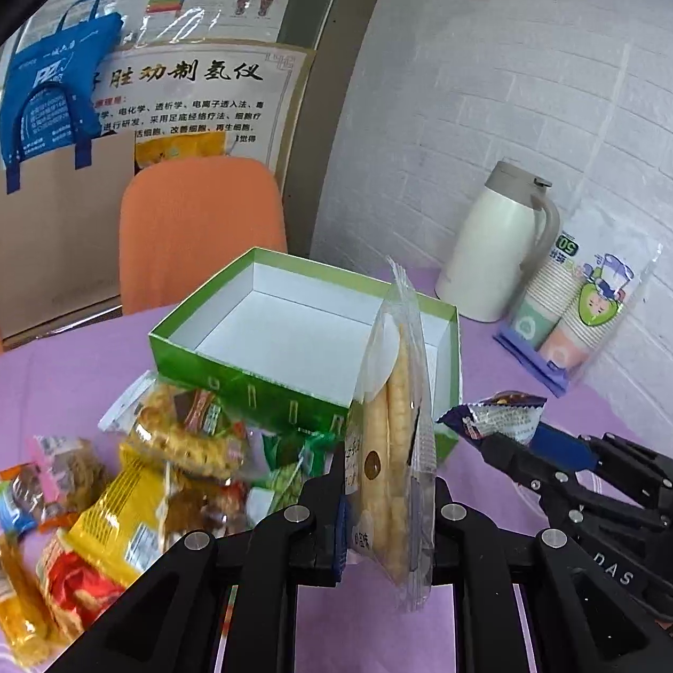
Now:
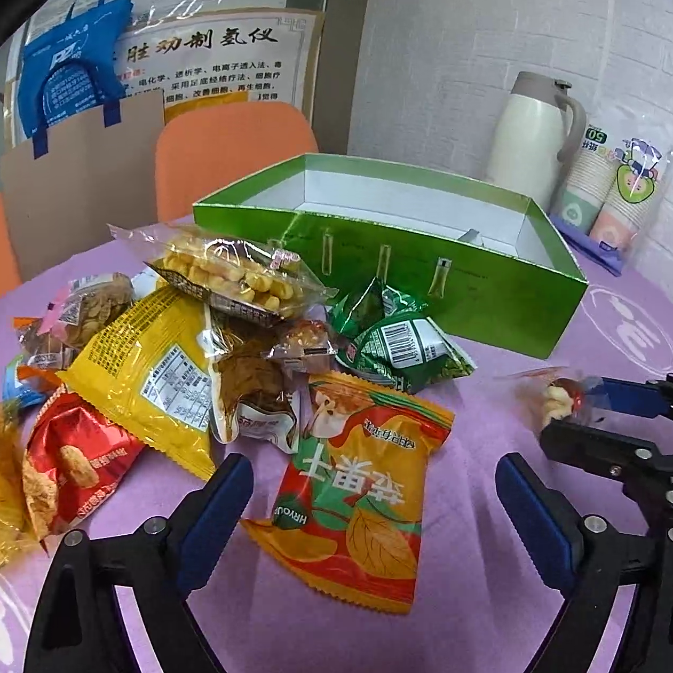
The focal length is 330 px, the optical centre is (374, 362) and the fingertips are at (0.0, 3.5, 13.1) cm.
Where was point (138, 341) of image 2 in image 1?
[116, 521]
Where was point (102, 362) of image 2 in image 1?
[92, 533]
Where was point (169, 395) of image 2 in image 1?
[144, 561]
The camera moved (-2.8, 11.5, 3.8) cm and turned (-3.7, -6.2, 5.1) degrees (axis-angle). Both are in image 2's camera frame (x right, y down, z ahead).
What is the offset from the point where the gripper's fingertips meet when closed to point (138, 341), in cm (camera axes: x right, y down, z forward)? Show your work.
Same point in image 1: (116, 521)
Lens distortion: too large to triangulate
Depth ≈ 12.2 cm
Right of the camera ≈ -10.7 cm
Down from the camera ≈ -1.0 cm
Offset = (right, down, depth) - fingertips = (-10.7, -1.0, 12.2) - (0.0, 3.5, 13.1) = (-10.7, -4.5, -0.9) cm
Would the fingertips close on that exact spot? no
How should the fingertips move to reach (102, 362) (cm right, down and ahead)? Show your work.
Same point in image 1: (92, 533)
Lens distortion: too large to triangulate
Depth ≈ 11.3 cm
Right of the camera ≈ -12.5 cm
Down from the camera ≈ 0.0 cm
Offset = (right, down, depth) - fingertips = (-12.5, 0.0, 11.3) - (0.0, 3.5, 13.1) = (-12.5, -3.5, -1.8) cm
Would the fingertips close on that exact spot? no
